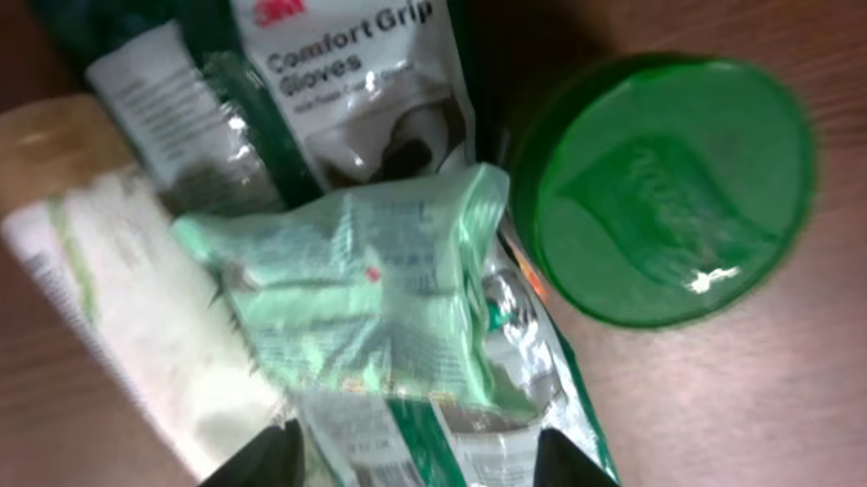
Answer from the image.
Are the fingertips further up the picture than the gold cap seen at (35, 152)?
No.
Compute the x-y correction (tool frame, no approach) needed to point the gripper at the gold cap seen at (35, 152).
Correction is 11.4 cm to the left and 4.2 cm up.
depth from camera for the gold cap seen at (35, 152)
Somewhere near 15.2 cm.
